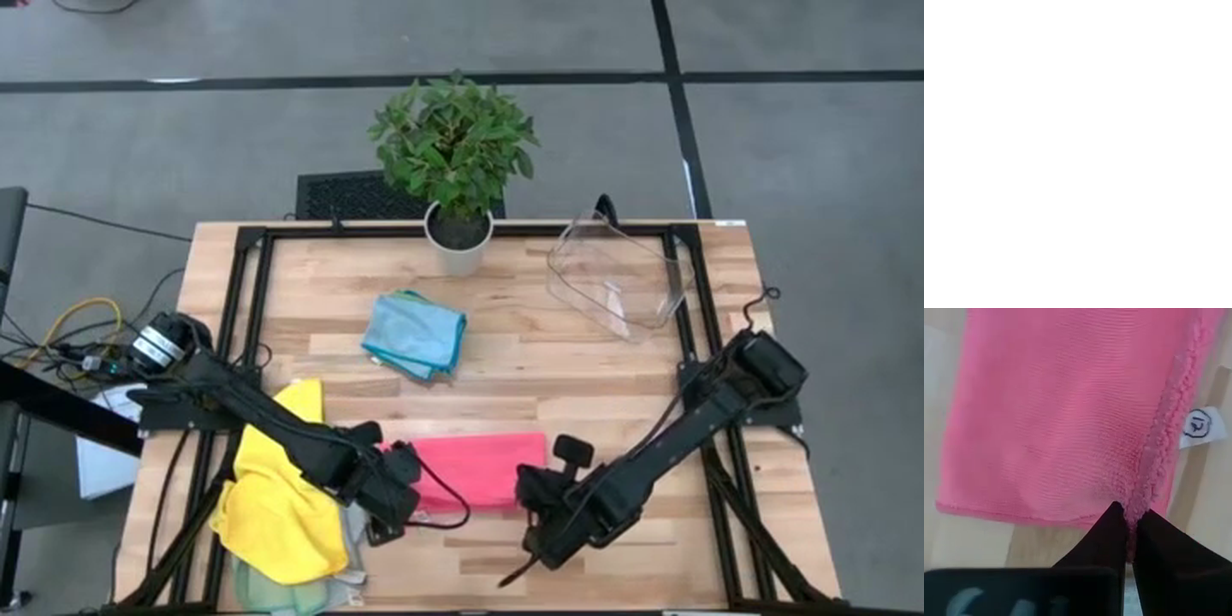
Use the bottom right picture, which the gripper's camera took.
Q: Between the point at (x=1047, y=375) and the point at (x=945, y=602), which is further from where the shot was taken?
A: the point at (x=1047, y=375)
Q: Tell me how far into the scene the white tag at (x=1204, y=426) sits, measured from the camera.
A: 16.3 centimetres
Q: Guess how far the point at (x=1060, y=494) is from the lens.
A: 15.5 centimetres
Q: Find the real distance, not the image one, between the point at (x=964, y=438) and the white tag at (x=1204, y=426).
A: 14.1 centimetres
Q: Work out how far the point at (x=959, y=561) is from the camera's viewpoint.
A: 17.5 centimetres
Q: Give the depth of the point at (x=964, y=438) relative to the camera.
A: 16.1 centimetres
